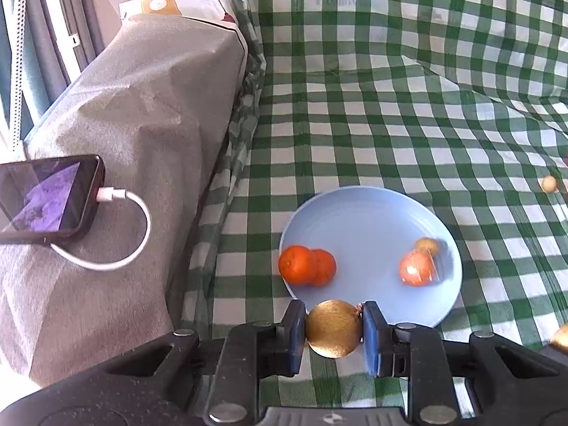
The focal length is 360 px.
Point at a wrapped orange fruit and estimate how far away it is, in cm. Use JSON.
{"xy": [417, 267], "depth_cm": 36.1}
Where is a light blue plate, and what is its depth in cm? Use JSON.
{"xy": [365, 223], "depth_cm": 42.2}
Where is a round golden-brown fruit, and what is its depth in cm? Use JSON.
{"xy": [334, 328], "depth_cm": 13.3}
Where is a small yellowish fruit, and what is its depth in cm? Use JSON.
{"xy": [427, 244], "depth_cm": 39.1}
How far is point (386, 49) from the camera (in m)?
0.615
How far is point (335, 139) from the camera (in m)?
0.525
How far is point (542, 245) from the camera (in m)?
0.439
